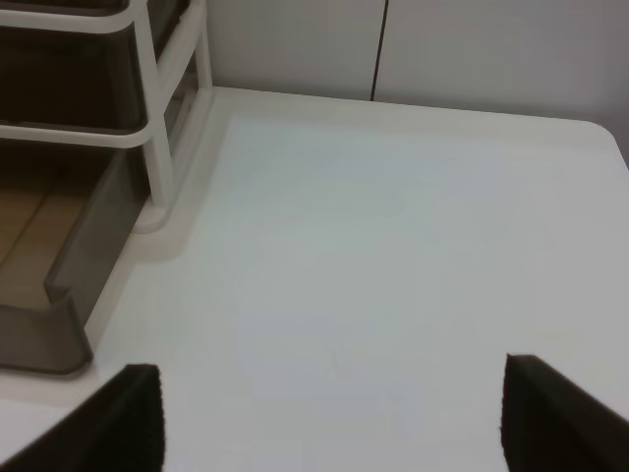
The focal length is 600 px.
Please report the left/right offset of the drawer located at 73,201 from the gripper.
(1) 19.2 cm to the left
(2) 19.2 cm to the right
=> 1
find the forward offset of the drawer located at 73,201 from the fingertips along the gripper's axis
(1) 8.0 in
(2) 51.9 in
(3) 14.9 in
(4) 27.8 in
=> 3
